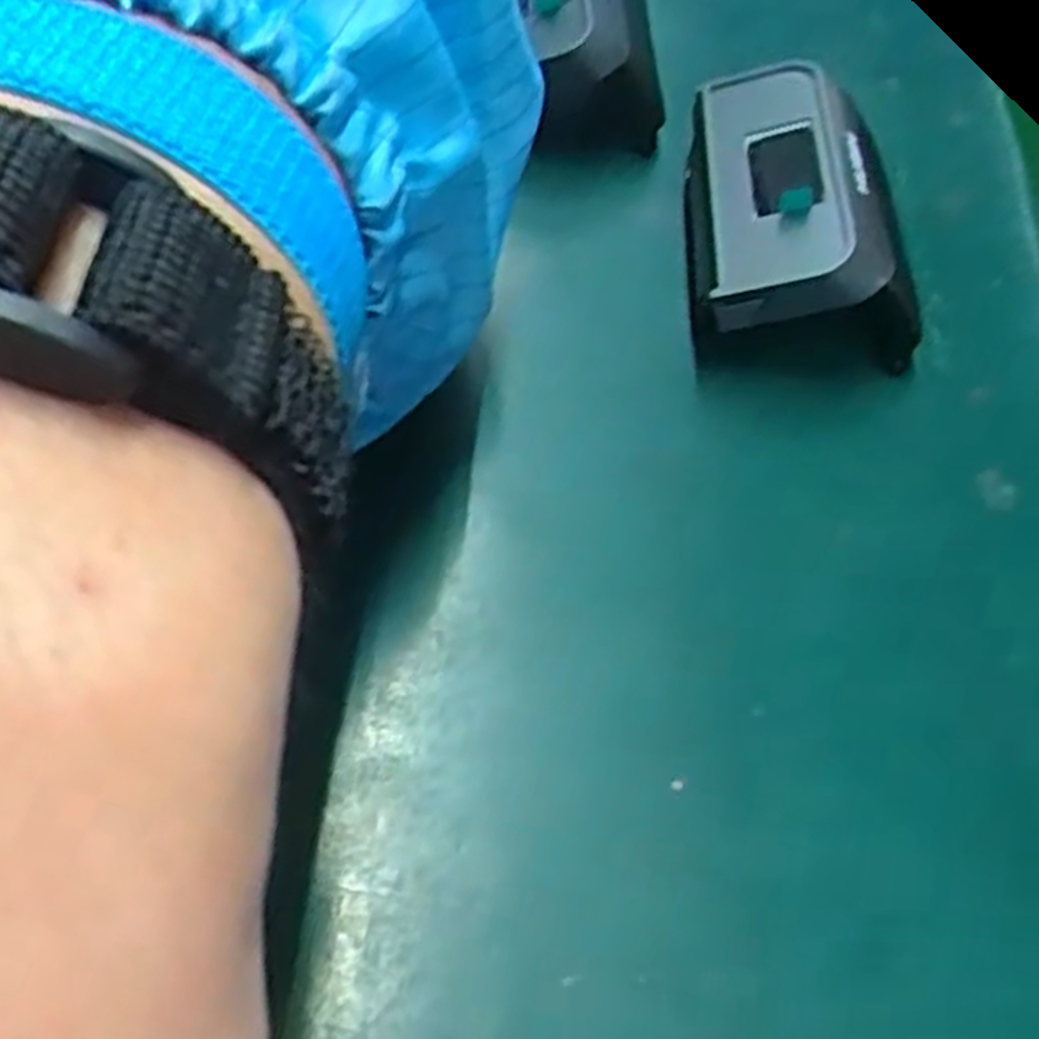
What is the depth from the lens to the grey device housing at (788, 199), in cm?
23.1
